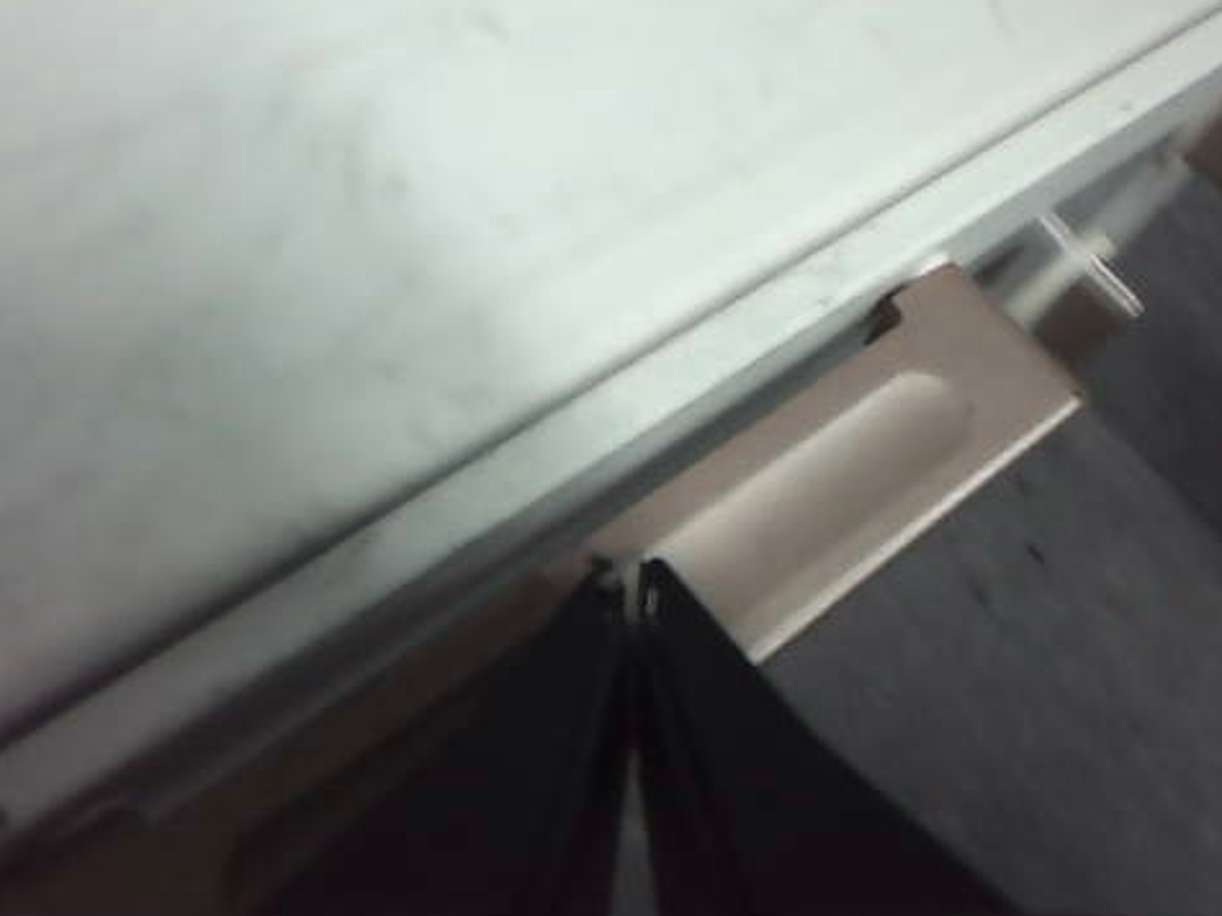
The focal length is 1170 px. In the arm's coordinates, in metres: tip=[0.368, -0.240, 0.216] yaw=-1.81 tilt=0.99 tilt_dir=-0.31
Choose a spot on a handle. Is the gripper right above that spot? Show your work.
Handle: at (896, 446)
Spot straight below the gripper: (630, 554)
Error right in the image ≈ 0.031 m
Error up in the image ≈ 0.012 m
Image right, in the arm's axes = (cos(yaw), sin(yaw)) = (cos(-1.81), sin(-1.81)) = (-0.237, -0.972)
Image up, in the arm's axes = (-sin(yaw), cos(yaw)) = (0.972, -0.237)
Move = error right * image right + error up * image up = 0.031 * (-0.237, -0.972) + 0.012 * (0.972, -0.237) = (0.004, -0.033) m
Goal = tip + move = (0.368, -0.240) + (0.004, -0.033) = (0.372, -0.273) m
Distance to move = sqrt(0.004^2 + (-0.033)^2) = 0.033 m
Lined up (within 0.02 m)? 0.033 >= 0.02, so no
